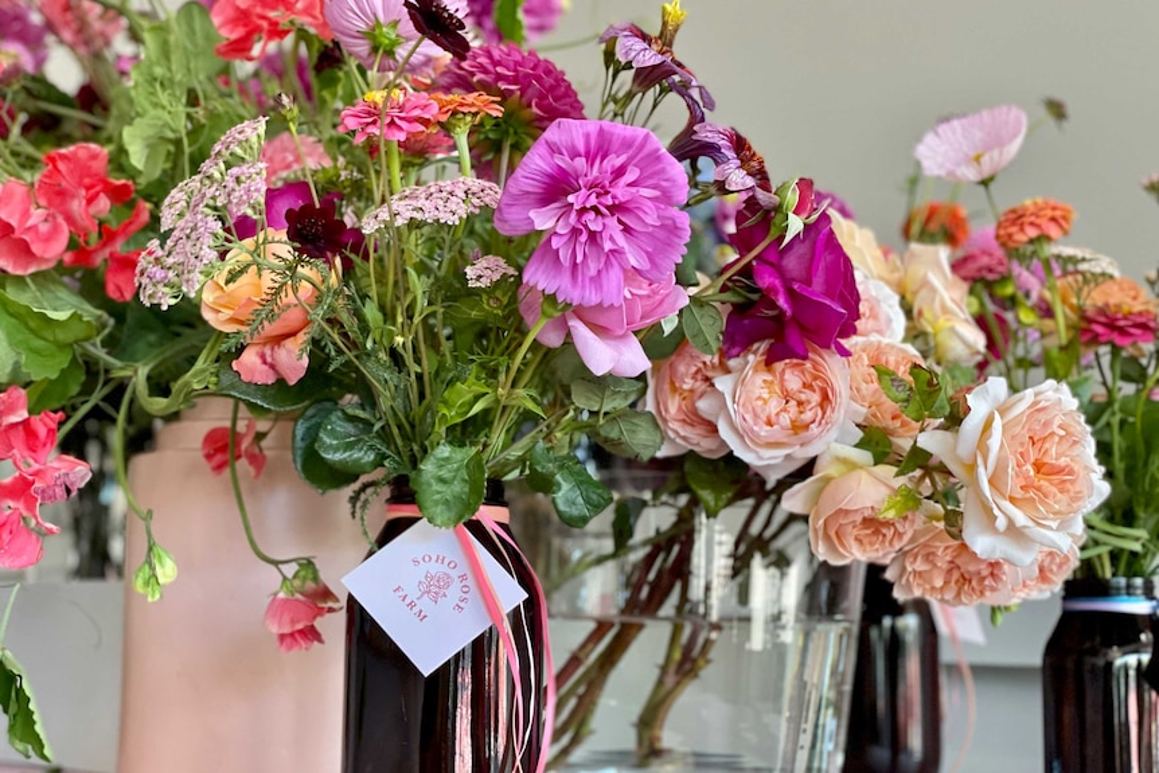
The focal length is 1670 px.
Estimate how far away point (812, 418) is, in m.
0.805
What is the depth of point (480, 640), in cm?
73.8
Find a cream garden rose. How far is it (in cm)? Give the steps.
Position in the image: (1021, 469)
Edges: (1005, 379), (1037, 557)
Size in pixels = sqrt((1037 - 1005)^2 + (557 - 379)^2) = 181 px
Actual size: about 8.2 cm
Depth = focal length * actual size / size in pixels = 1670 * 8.2 / 181 = 75.7 cm
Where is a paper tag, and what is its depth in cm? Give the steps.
Position in the image: (429, 593)
Edges: (343, 577), (514, 608)
Size in pixels = sqrt((514 - 343)^2 + (608 - 577)^2) = 174 px
Actual size: about 7.6 cm
Depth = focal length * actual size / size in pixels = 1670 * 7.6 / 174 = 72.9 cm
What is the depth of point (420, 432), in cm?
75.3
